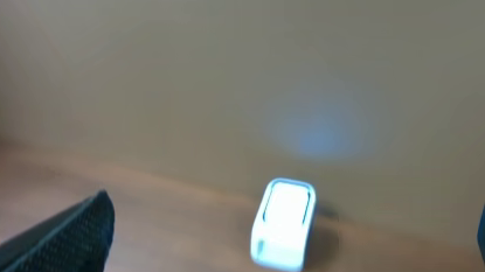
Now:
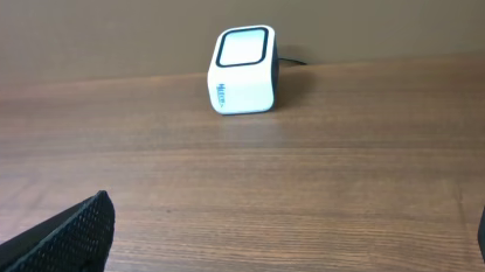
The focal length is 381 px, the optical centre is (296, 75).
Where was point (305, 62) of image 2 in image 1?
[335, 213]
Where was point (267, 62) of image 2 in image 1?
[304, 229]
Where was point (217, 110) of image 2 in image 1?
[254, 258]
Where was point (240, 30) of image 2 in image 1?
[287, 183]
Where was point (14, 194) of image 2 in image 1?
out of view
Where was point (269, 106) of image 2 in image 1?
[297, 269]
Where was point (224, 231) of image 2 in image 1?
out of view
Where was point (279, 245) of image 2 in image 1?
out of view
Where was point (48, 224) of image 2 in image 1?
on the gripper
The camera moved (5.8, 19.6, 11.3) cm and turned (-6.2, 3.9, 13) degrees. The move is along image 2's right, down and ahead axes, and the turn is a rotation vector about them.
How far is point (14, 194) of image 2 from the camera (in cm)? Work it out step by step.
In image 1: out of view, so can't triangulate
Depth by eye ≈ 43.6 cm
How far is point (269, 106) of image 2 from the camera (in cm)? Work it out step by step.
In image 1: (297, 269)
Lens distortion: small
With the camera's turn undone = (297, 269) rotated by (6.2, -3.9, -13) degrees = (309, 218)
Disparity in y = 218 − 106 = 112 px
Pixels from centre = 218 − 75 = 143 px
Depth = (focal length × move down − pixels from centre × move ahead) / disparity = (381 × 19.6 − 143 × 11.3) / 112 = (7467.6 − 1615.9) / 112 = 5851.7 / 112 = 52.2 cm
